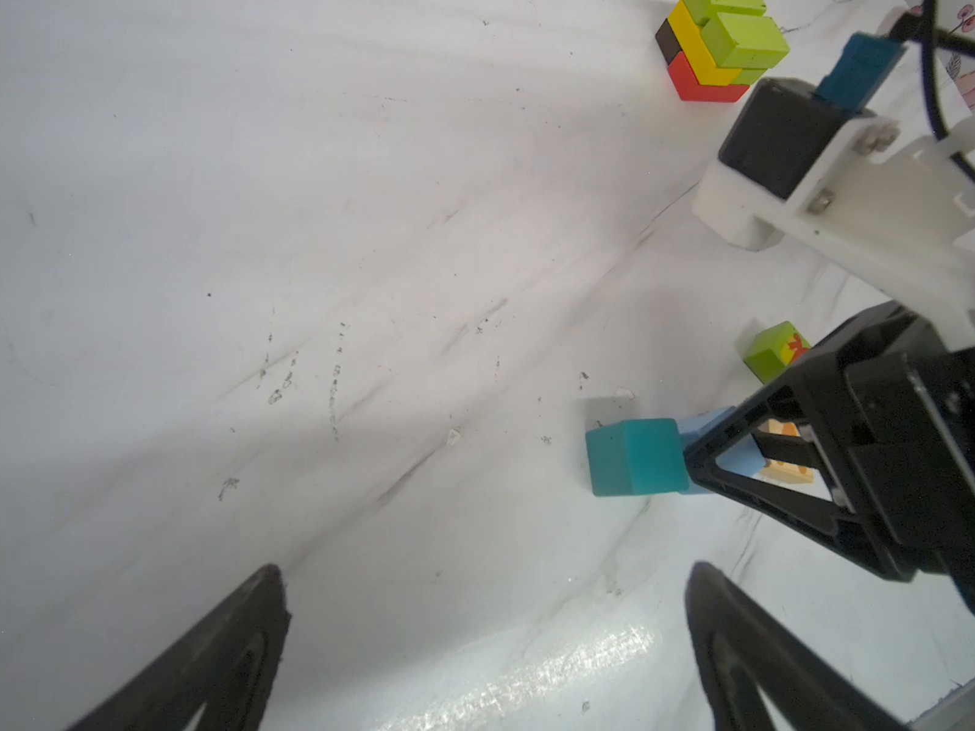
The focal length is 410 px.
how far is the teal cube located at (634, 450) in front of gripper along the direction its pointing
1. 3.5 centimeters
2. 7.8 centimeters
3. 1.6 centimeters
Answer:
2.
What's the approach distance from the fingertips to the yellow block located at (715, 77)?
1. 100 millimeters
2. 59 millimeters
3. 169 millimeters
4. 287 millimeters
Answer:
4.
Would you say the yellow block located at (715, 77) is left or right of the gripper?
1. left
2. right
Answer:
2.
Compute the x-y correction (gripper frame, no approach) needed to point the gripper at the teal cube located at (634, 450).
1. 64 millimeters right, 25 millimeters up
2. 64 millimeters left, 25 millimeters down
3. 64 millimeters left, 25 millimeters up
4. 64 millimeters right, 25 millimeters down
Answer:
4.
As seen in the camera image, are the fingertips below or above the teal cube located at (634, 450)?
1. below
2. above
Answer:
1.
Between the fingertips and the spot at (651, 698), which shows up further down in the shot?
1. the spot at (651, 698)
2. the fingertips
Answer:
1.
